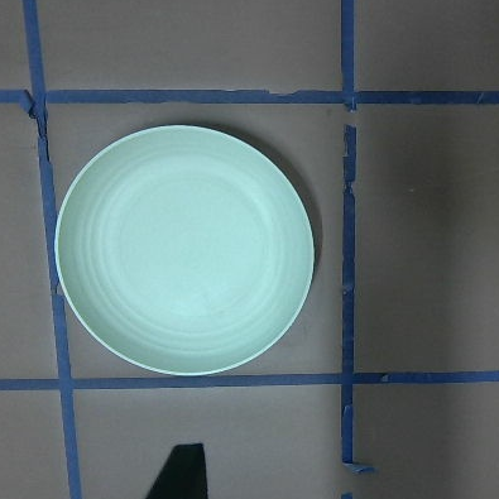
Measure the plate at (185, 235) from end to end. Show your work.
Real size ≈ 20.0 cm
Opposite edges: (57, 229), (311, 271)
Apparent size = √((311 − 57)² + (271 − 229)²) = 257 px
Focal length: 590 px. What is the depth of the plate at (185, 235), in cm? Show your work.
Distance = focal length × real size / apparent size = 590 × 20.0 / 257 = 45.9 cm
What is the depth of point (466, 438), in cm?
53.5
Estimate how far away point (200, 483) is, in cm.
14.3
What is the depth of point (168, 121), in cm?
46.5
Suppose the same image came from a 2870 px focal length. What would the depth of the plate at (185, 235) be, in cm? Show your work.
Distance = focal length × real size / apparent size = 2870 × 20.0 / 257 = 223.3 cm
